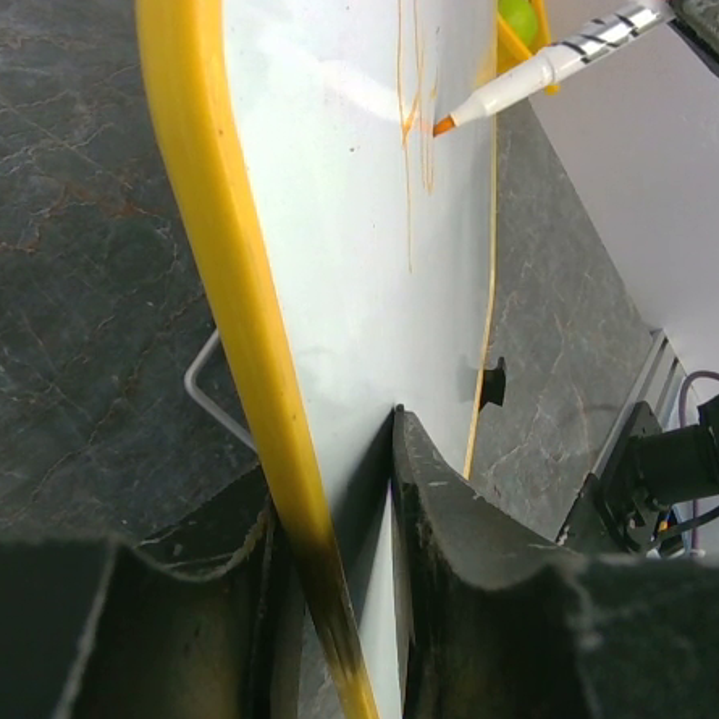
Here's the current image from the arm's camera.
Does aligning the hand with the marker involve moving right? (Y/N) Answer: Y
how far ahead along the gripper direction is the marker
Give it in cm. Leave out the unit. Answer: 9.6
